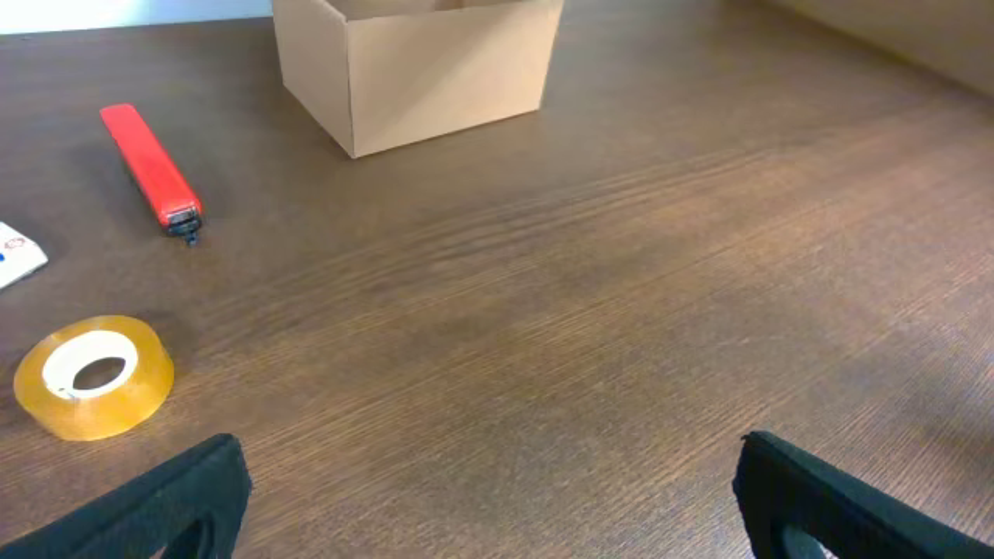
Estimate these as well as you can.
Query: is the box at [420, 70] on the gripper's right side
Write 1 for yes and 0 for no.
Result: 0
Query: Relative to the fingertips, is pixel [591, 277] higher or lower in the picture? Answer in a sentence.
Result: Pixel [591, 277] is higher in the picture.
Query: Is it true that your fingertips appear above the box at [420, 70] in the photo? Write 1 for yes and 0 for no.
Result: 0.
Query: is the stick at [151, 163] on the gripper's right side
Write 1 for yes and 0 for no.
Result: 0
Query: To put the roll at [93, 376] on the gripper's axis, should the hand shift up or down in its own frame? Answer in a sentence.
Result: In the gripper's own frame, pointing straight at the roll at [93, 376] requires the gripper to move down.
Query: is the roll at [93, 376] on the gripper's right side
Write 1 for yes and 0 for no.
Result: 0
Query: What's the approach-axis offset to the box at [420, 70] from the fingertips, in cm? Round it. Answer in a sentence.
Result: The forward offset of the box at [420, 70] from the gripper's fingertips along the gripper's pointing direction is 32 centimeters.
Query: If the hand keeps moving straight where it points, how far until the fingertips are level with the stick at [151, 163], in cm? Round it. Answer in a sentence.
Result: Along the tool axis, the stick at [151, 163] sits beyond the tool tip by 22 centimeters.
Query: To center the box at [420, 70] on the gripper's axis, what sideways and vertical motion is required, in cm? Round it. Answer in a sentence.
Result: To center the box at [420, 70] on the tool axis, the gripper moves 6 centimeters left and 5 centimeters up.
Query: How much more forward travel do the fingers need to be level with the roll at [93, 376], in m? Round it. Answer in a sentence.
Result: The fingertips would draw level with the roll at [93, 376] after a forward move of 0.12 meters.
